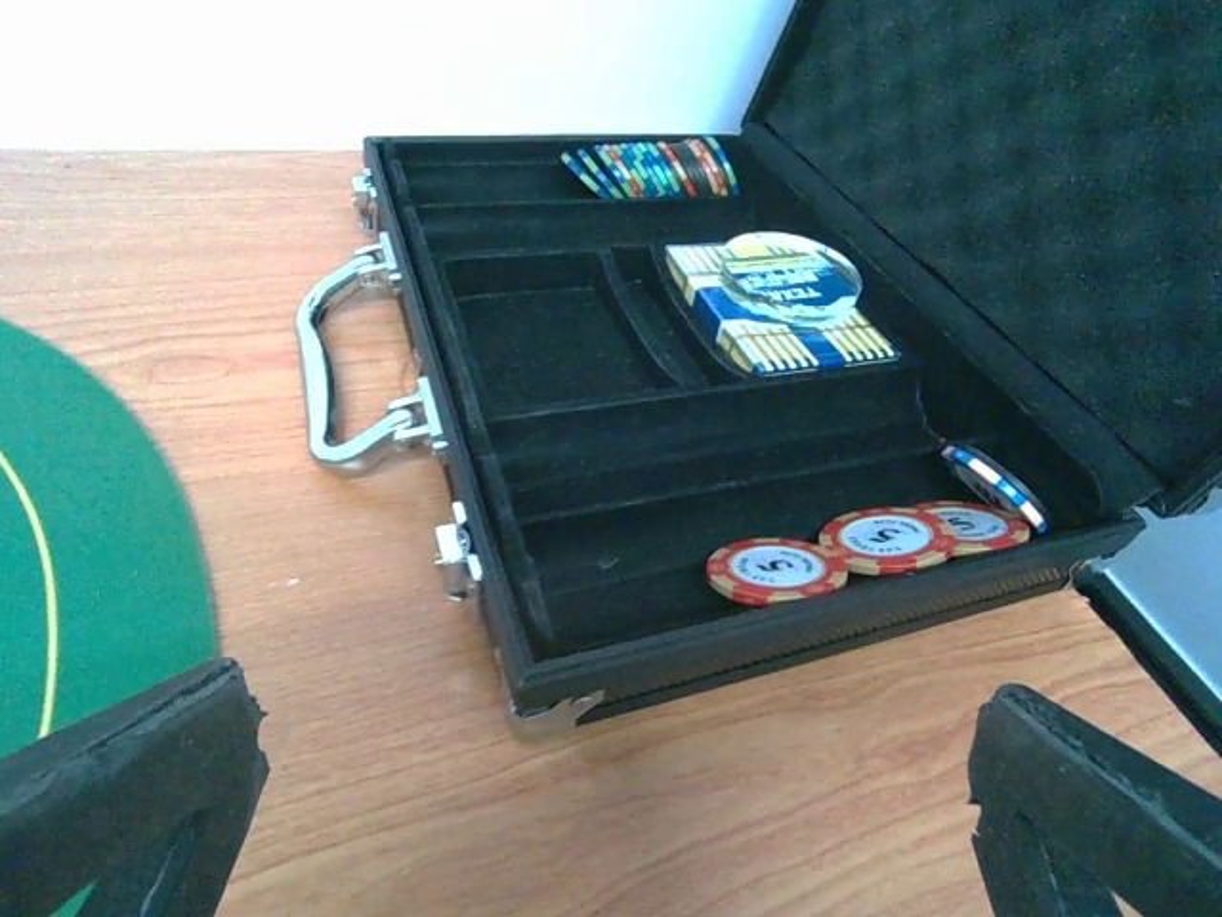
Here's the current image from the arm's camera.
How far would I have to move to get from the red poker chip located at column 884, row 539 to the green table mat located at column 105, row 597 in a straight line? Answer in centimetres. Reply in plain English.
The vector from the red poker chip located at column 884, row 539 to the green table mat located at column 105, row 597 has a length of 22.4 centimeters.
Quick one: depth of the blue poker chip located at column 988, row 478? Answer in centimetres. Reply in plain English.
Measured from the camera, the blue poker chip located at column 988, row 478 is 23.5 centimeters away.
